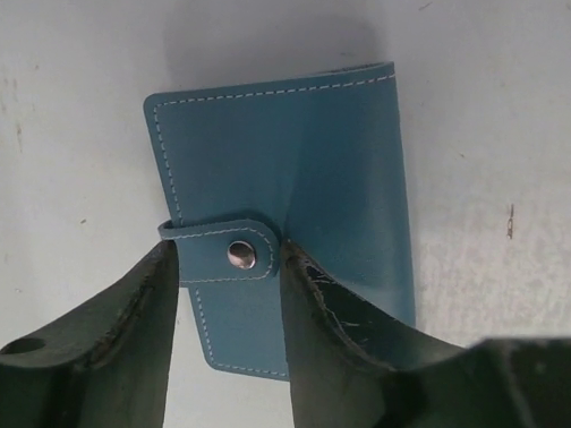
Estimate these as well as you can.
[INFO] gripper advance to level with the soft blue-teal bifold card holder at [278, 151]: 1.4 centimeters.
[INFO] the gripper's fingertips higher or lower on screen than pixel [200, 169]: Lower.
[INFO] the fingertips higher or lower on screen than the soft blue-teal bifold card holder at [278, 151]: Lower.
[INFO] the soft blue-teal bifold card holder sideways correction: 1.4 centimeters to the right.
